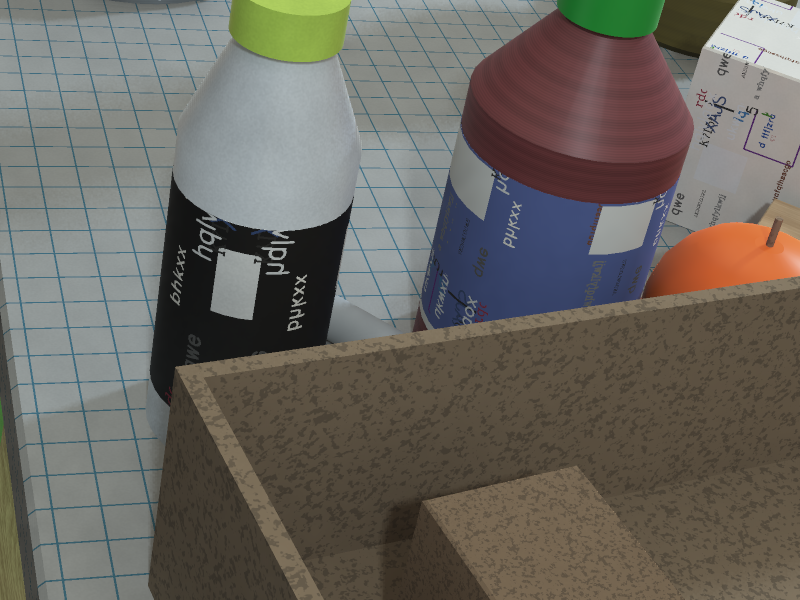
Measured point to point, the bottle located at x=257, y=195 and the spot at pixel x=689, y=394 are 14.5 centimeters apart.
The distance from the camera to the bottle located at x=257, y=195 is 42.2 centimeters.
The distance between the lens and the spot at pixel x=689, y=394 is 47.9 centimeters.
